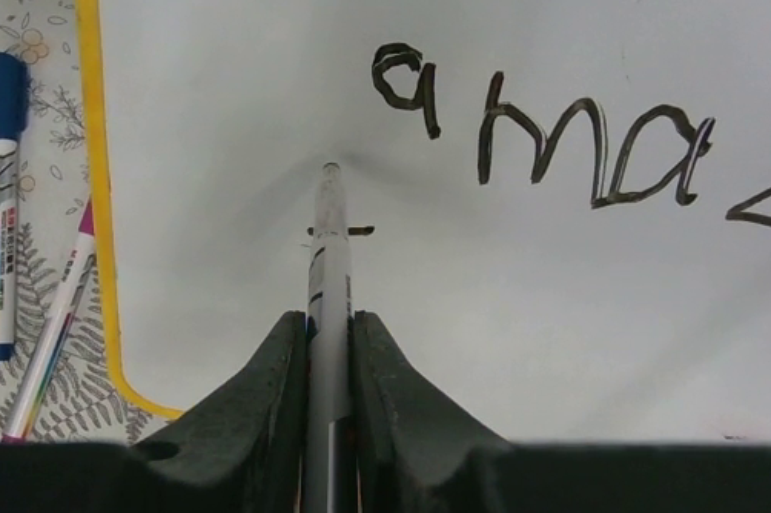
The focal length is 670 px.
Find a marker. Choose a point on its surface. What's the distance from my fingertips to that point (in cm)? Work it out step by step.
Where the fingertips would meet: pixel (330, 329), depth: about 14.9 cm
Marker: pixel (8, 69), depth: about 30.6 cm
Forward = object depth - fingertip depth = 30.6 - 14.9 = 15.7 cm
Right of the fingertips: about -15.0 cm
Down from the fingertips: about -10.1 cm
Distance = sqrt(forward^2 + right^2 + down^2) = sqrt(15.7^2 + (-15.0)^2 + (-10.1)^2) = 23.9 cm
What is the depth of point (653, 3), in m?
0.15
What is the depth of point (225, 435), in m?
0.08
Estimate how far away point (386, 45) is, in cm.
16.4
